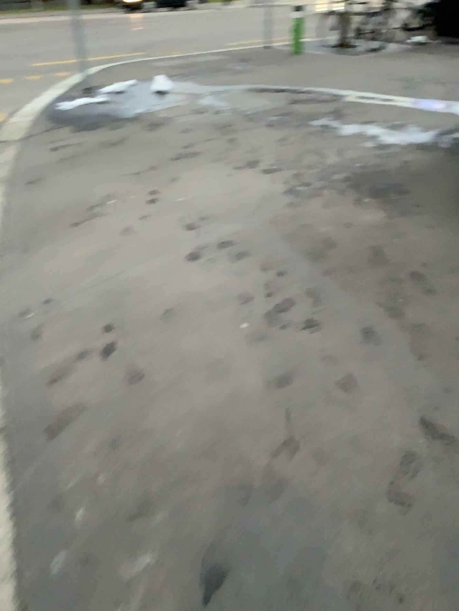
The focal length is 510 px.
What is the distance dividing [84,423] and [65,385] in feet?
0.77

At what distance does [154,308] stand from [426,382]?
1.22 meters

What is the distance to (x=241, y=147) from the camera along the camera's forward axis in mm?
4549

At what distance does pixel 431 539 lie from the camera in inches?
55.4

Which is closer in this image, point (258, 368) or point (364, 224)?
point (258, 368)

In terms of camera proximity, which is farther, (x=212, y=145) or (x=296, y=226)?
(x=212, y=145)

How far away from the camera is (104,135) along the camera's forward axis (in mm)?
4865

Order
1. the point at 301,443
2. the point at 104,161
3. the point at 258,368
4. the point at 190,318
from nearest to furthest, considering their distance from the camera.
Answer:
1. the point at 301,443
2. the point at 258,368
3. the point at 190,318
4. the point at 104,161

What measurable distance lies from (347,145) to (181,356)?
10.7 feet

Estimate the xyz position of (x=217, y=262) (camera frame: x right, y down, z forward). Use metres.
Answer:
(-0.07, -0.23, 2.74)

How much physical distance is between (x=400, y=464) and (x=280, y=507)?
420mm

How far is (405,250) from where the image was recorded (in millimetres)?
2858

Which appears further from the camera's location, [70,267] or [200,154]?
[200,154]

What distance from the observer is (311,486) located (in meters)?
1.57

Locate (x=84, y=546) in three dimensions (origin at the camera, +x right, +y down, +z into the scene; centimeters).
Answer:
(-40, 67, 142)

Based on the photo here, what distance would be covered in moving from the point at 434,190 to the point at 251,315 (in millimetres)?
2102

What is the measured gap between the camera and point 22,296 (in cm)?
250

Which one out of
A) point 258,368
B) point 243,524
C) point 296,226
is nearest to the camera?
point 243,524

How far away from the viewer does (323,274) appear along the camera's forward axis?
2.63m

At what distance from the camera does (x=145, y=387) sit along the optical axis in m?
1.94

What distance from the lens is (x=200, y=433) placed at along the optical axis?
5.75ft

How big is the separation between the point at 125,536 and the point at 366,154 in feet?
12.5

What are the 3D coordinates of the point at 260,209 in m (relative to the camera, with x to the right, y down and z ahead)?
(0.21, -0.63, 3.36)
